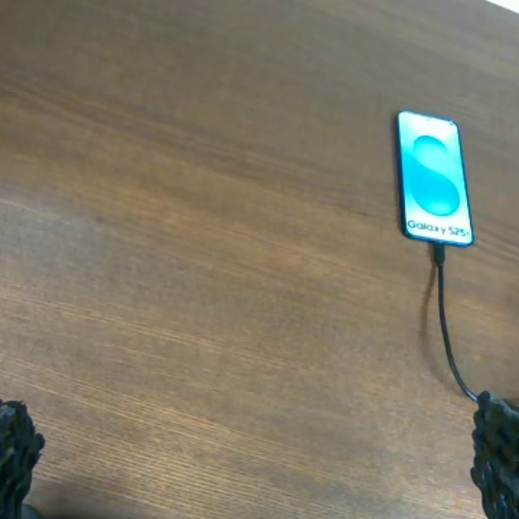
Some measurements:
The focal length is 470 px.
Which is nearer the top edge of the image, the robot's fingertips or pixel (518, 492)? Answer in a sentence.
The robot's fingertips are nearer the top of the image than pixel (518, 492).
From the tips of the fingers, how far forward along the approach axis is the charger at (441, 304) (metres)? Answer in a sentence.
Along the tool axis, the charger at (441, 304) sits beyond the tool tip by 0.308 m.
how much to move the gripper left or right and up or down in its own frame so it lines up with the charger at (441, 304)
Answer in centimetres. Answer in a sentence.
The sideways and vertical offset from the gripper's axis to the charger at (441, 304) is 17.2 cm to the right and 16.0 cm down.
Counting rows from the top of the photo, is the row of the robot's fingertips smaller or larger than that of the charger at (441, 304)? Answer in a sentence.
The row number is larger for the robot's fingertips.
